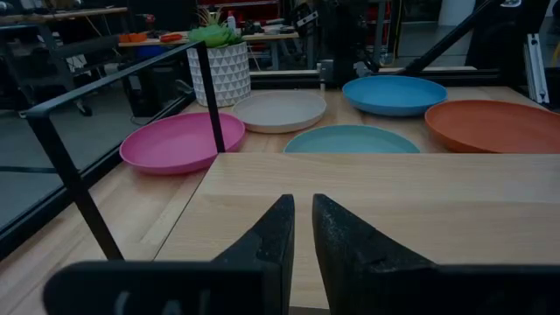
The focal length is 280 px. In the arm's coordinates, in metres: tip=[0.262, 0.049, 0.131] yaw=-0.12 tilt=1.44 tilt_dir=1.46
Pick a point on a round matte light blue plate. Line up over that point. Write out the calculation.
Round matte light blue plate: at (345, 138)
Where the gripper would land: below the image
Offset right in the image ≈ 0.086 m
Offset up in the image ≈ 0.340 m
Image right, in the arm's axes = (cos(yaw), sin(yaw)) = (cos(-0.12), sin(-0.12)) = (0.993, -0.120)
Image up, in the arm's axes = (-sin(yaw), cos(yaw)) = (0.120, 0.993)
Move = offset right * image right + offset up * image up = 0.086 * (0.993, -0.120) + 0.340 * (0.120, 0.993) = (0.126, 0.327) m
New position = tip + move = (0.262, 0.049) + (0.126, 0.327) = (0.388, 0.376) m
Distance to move = sqrt(0.126^2 + 0.327^2) = 0.350 m
Lined up before moving (within 0.02 m)? 0.350 >= 0.02, so no
